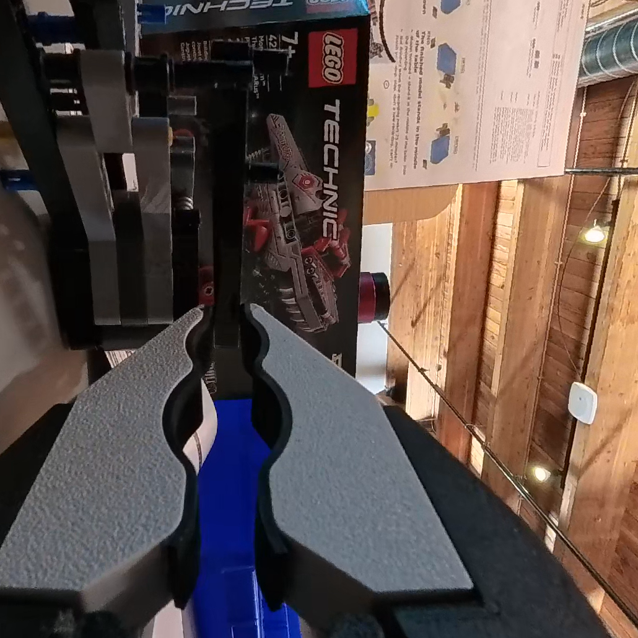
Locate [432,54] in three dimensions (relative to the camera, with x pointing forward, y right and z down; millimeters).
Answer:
(522, 98, -249)

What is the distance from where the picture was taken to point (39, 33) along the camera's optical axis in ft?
0.290

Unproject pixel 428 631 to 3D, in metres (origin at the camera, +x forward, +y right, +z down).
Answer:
(0.060, 0.012, 0.037)

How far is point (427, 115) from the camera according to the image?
1.757ft

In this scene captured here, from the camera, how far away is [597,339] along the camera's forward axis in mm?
3796

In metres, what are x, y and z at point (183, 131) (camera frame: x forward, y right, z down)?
(0.150, -0.042, -0.056)

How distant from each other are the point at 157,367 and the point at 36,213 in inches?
2.60

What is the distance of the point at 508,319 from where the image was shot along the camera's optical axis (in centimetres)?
498.0

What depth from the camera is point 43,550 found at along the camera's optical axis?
60 mm

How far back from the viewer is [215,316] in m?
0.139

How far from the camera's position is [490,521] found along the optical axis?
7.7cm

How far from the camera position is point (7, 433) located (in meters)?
0.102

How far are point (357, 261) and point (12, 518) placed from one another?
329 millimetres

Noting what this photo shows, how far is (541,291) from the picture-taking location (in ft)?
16.102

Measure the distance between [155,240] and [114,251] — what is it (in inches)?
0.48
